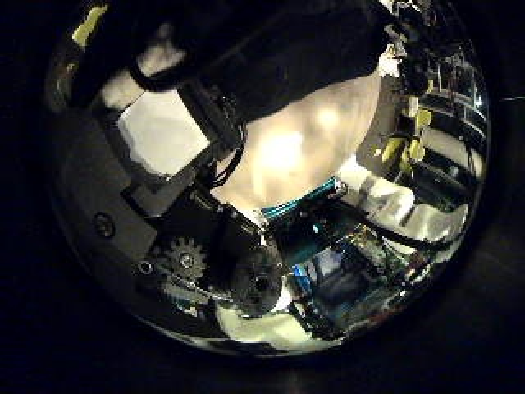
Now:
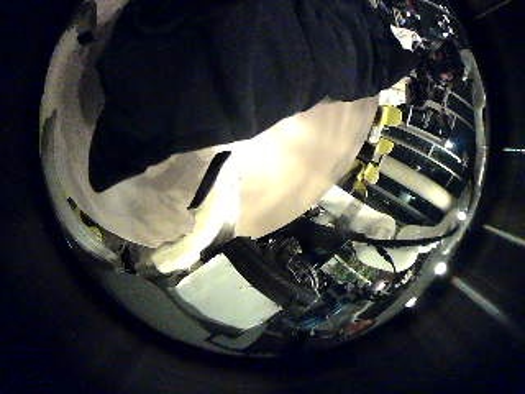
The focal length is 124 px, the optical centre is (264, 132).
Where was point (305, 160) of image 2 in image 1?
[301, 142]
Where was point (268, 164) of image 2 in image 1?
[273, 147]
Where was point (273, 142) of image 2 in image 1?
[272, 134]
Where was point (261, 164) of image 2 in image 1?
[269, 147]
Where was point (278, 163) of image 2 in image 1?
[280, 145]
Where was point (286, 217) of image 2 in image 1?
[302, 186]
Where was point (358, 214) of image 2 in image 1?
[372, 189]
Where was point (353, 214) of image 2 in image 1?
[369, 186]
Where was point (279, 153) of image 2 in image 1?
[279, 140]
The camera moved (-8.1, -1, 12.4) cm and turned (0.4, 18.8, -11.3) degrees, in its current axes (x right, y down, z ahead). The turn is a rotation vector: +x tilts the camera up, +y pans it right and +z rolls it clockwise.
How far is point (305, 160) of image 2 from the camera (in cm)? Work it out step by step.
Match in image 1: (301, 142)
Lens distortion: small
With the camera's turn undone = (301, 142) rotated by (-0.4, -18.8, 11.3) degrees = (257, 145)
Shift in x = 257 - 305 = -48 px
Pixels from centre = 257 - 264 = -7 px
Depth = (focal length * move right - pixels from centre * move ahead) / shift = (124 * (-8.1) - (-7) * 12.4) / (-48) = (-1004.4 - (-86.8)) / (-48) = -917.6 / (-48) = 19.1 cm
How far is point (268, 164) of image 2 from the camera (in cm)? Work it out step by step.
Match in image 1: (273, 147)
Lens distortion: small
With the camera's turn undone = (273, 147) rotated by (-0.4, -18.8, 11.3) degrees = (228, 146)
Shift in x = 228 - 268 = -40 px
Pixels from centre = 228 - 264 = -36 px
Depth = (focal length * move right - pixels from centre * move ahead) / shift = (124 * (-8.1) - (-36) * 12.4) / (-40) = (-1004.4 - (-446.4)) / (-40) = -558 / (-40) = 13.9 cm
